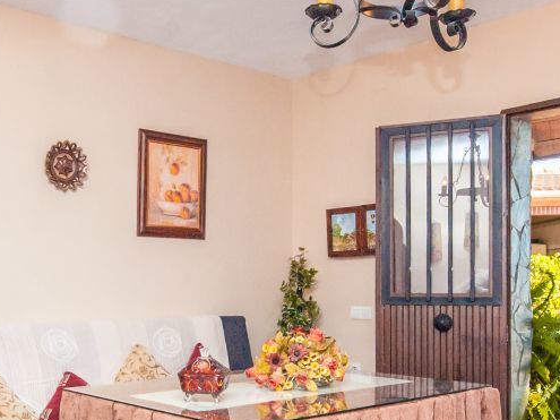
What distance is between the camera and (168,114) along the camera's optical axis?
5.00m

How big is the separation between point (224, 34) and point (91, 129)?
109 cm

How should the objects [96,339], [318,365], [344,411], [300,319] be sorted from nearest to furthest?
[344,411], [318,365], [96,339], [300,319]

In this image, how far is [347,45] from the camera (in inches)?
204

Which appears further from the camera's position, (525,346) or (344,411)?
(525,346)

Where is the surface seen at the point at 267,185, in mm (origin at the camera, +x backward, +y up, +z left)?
(-5664, 178, 127)

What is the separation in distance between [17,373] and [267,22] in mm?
2636

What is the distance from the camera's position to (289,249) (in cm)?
578

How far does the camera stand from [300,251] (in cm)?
575

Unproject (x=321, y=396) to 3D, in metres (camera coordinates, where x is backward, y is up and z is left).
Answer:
(-2.54, -0.66, -0.14)

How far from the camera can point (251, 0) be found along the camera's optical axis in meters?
4.32

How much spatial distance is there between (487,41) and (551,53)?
0.42 metres

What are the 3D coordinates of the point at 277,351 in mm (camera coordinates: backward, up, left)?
(-2817, -561, 19)

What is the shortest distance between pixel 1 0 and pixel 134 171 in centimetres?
133

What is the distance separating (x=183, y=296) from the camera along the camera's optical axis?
16.4 ft

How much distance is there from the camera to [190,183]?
16.7 ft

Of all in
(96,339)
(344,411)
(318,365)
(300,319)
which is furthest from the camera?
(300,319)

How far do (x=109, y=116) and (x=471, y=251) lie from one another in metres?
2.40

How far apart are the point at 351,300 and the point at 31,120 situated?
263 cm

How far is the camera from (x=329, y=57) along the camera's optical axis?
17.9ft

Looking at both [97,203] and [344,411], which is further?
[97,203]

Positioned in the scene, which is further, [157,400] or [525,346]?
[525,346]

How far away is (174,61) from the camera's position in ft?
16.7
